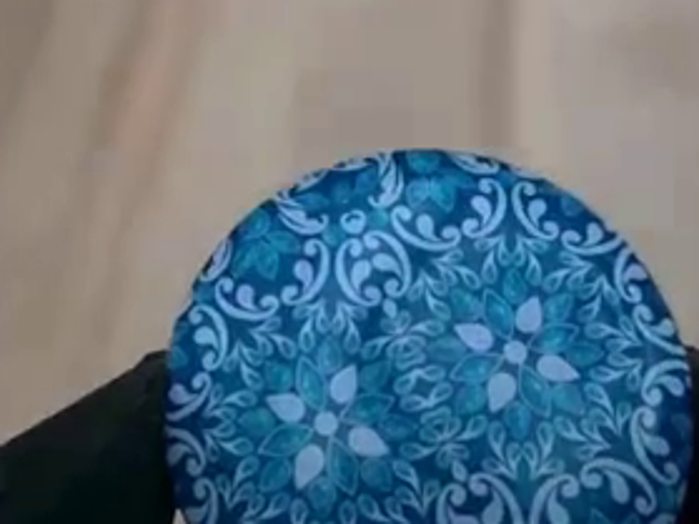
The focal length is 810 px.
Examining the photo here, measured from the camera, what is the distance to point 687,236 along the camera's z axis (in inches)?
4.65

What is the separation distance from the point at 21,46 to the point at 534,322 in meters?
0.119

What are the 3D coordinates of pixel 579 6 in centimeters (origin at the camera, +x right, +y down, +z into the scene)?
(3.8, -4.2, 13.2)

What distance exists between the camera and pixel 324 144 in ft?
0.447

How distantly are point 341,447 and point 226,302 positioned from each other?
2.1 cm

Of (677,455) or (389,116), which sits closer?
(677,455)

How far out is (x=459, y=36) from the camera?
13.6 centimetres

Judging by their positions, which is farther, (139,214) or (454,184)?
(139,214)

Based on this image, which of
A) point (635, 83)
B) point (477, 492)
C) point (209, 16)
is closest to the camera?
point (477, 492)

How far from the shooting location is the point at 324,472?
90 millimetres

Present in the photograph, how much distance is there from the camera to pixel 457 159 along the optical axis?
0.100 metres

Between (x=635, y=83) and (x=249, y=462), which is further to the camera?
(x=635, y=83)

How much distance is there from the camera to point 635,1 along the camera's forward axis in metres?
0.130

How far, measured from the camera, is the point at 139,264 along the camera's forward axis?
139 mm

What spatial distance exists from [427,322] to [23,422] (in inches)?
3.11

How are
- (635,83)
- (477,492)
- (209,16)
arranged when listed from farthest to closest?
(209,16)
(635,83)
(477,492)

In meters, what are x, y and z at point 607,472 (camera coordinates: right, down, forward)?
(0.028, 0.023, 0.089)

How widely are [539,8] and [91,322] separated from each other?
9.2 centimetres

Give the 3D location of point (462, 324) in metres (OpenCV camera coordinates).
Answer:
(0.013, 0.007, 0.093)

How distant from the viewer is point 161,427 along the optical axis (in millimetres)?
90

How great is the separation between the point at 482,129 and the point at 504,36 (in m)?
0.017

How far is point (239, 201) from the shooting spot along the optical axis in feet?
0.451
